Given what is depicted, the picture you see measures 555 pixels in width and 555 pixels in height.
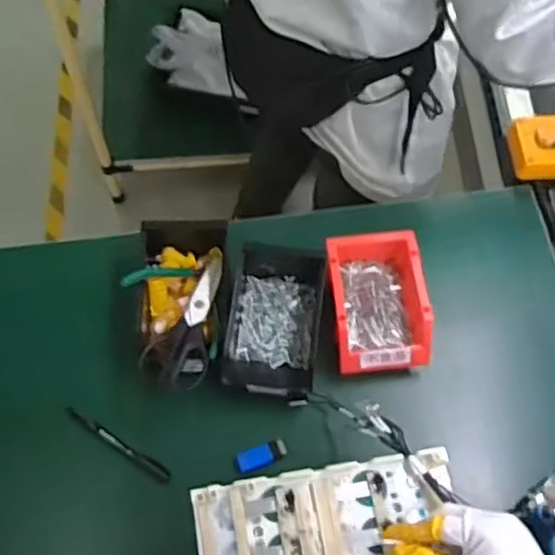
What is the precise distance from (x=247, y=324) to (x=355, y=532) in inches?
12.92

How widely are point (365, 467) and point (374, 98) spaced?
57.0 cm

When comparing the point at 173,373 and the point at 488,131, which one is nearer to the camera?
the point at 173,373

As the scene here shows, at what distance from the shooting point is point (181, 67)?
1.845 metres

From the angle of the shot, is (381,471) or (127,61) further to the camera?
(127,61)

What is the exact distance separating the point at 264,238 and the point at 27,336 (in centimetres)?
31.4

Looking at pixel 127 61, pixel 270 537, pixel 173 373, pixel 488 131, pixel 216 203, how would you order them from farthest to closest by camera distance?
pixel 216 203 → pixel 127 61 → pixel 488 131 → pixel 173 373 → pixel 270 537

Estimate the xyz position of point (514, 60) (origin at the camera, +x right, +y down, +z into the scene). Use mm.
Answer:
(259, -235, 781)

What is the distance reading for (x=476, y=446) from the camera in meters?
0.889

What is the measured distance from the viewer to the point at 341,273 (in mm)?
840

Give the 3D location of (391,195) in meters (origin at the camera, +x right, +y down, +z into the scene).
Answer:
(0.186, -0.132, 1.150)

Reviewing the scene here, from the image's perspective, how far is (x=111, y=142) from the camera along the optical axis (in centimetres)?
184.4

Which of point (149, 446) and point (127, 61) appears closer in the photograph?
point (149, 446)

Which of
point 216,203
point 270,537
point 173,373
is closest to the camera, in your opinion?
point 270,537

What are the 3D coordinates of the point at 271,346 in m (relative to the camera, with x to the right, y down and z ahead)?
(-0.007, 0.086, 0.858)

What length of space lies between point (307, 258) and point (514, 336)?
29.8 centimetres

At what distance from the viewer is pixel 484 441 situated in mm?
889

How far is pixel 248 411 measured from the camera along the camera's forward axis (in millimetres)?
833

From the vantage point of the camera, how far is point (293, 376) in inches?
33.66

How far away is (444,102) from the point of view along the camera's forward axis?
3.457ft

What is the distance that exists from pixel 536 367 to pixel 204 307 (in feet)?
1.437

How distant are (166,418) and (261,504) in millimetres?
227

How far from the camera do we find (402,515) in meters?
0.617
